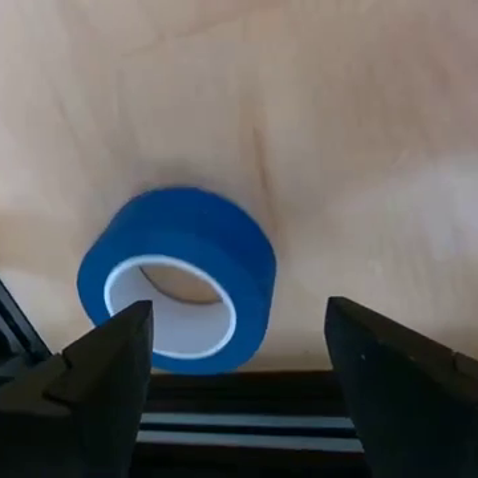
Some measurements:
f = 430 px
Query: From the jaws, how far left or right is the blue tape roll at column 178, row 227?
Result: Probably 16 mm to the left.
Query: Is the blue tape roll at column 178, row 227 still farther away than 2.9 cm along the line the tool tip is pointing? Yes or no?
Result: no
